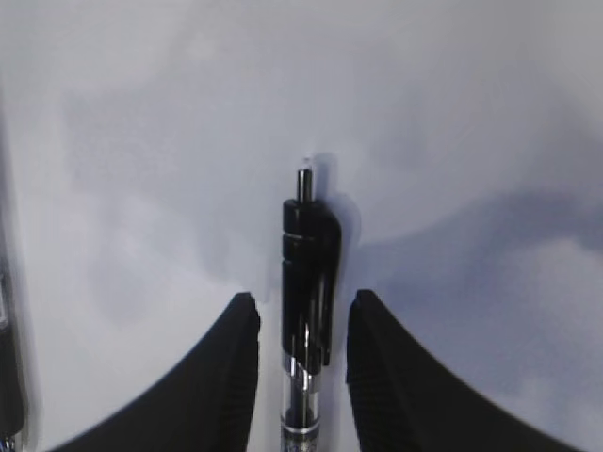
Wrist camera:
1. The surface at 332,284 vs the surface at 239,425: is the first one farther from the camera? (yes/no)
yes
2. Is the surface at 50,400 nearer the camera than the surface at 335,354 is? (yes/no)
no
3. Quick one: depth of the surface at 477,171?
That's 11.8 centimetres.
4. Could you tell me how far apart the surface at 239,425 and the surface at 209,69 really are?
Approximately 8.7 centimetres.
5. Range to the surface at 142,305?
Looks like 14.6 centimetres.
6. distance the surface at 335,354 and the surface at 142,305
Straight line: 6.2 centimetres.
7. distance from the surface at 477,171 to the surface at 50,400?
Just about 16.0 centimetres.
